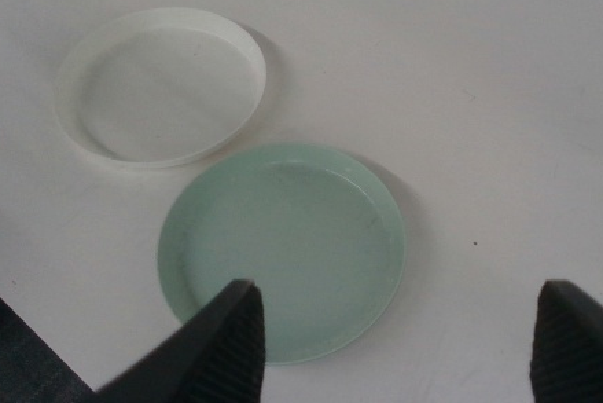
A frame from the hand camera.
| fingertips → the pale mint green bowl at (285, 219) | 38 centimetres |
